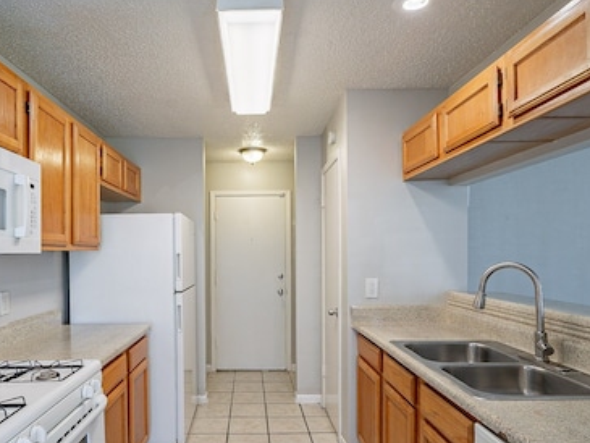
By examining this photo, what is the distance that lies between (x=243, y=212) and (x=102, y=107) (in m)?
2.14

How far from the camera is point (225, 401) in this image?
3684mm

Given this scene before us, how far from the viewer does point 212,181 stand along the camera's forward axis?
4827 mm

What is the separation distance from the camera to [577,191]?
11.6 ft

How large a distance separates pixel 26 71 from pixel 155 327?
1.76 m

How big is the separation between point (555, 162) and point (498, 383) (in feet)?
7.68

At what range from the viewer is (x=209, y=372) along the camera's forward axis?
453cm

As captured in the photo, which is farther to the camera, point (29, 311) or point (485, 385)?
point (29, 311)

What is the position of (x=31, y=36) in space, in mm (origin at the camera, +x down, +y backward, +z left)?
(-898, -2009, 1300)

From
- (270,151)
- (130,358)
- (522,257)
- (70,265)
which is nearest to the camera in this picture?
(130,358)

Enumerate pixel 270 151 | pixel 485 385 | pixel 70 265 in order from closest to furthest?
pixel 485 385 < pixel 70 265 < pixel 270 151

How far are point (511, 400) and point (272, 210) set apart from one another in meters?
3.72

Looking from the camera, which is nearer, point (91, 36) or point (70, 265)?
point (91, 36)

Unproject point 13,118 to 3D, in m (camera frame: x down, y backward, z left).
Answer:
(-0.45, -1.76, 1.24)

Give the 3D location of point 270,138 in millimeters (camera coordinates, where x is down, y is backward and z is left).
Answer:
(-748, -3975, 256)

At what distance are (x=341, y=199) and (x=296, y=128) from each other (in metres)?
1.03

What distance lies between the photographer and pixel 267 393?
3.95 metres

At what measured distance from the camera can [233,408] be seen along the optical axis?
3.54 metres

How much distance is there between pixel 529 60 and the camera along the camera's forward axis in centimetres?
174

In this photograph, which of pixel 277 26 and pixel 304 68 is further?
pixel 304 68

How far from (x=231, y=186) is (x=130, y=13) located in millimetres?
3038

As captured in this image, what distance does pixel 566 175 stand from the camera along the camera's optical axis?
139 inches

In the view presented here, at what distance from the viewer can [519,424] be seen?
1.14 meters
